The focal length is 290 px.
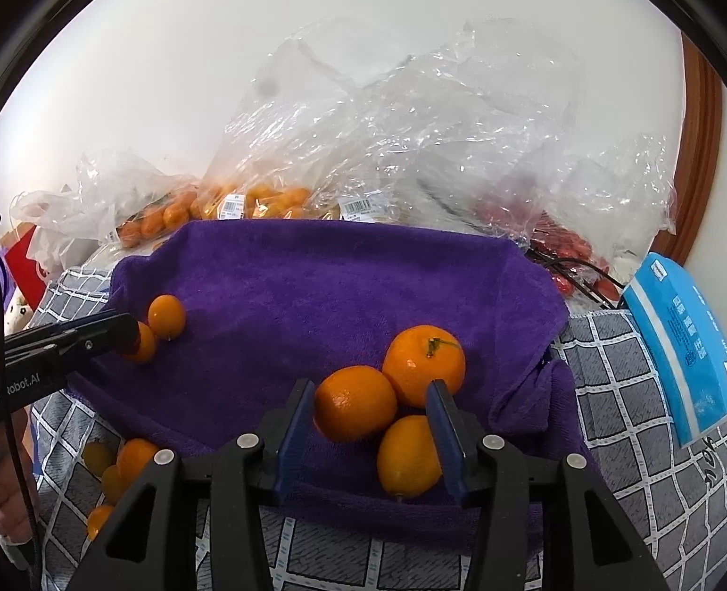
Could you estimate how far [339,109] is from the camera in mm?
272

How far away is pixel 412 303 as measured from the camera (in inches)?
8.33

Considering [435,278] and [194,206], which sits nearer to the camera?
[435,278]

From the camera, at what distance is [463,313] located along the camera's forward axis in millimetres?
203

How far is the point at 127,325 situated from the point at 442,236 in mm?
237

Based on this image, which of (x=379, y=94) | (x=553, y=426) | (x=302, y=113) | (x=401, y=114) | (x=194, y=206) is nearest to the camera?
(x=553, y=426)

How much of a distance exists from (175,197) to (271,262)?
243 mm

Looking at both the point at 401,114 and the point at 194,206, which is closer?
the point at 401,114

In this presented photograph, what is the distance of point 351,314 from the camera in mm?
204

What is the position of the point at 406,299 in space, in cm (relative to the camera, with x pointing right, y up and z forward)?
(3.2, -0.3, 21.5)

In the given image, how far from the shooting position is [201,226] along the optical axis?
0.870 ft

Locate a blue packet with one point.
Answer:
(685, 340)

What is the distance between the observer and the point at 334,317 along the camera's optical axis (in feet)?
0.668

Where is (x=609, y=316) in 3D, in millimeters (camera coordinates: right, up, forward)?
(208, -14, 180)

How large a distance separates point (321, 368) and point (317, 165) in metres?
0.227

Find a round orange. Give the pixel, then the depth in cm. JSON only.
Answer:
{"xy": [355, 403], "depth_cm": 11.7}

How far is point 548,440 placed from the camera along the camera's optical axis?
10.4 centimetres

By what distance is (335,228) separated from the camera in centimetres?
24.5

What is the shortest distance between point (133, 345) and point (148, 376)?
0.123ft
